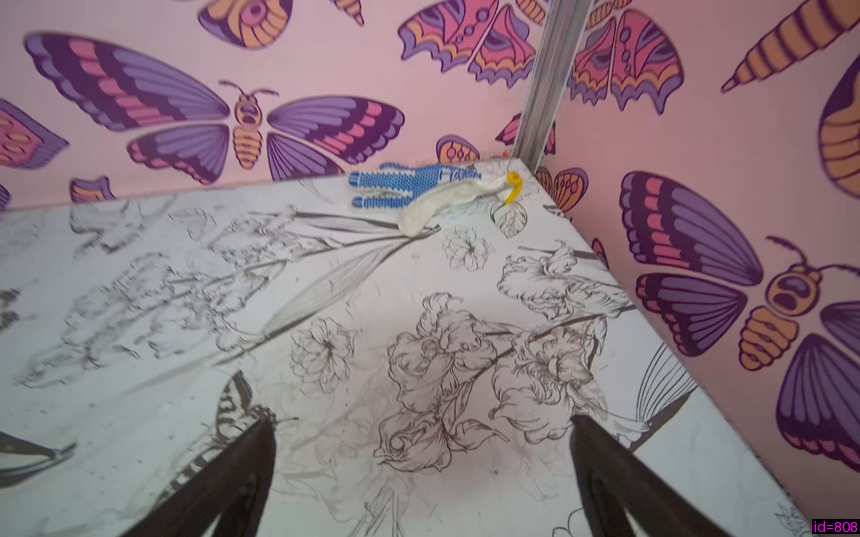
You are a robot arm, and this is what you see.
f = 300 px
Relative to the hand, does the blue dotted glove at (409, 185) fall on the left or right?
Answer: left
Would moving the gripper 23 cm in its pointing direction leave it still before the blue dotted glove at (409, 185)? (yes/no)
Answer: yes
